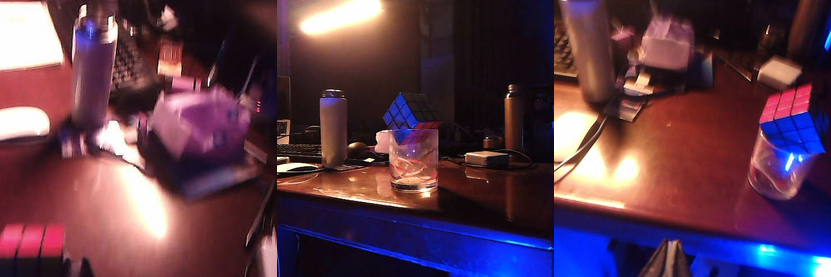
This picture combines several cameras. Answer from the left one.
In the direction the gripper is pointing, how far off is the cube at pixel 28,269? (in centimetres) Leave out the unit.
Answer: 13.6
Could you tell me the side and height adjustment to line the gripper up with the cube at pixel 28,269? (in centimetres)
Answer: left 6.2; down 18.4
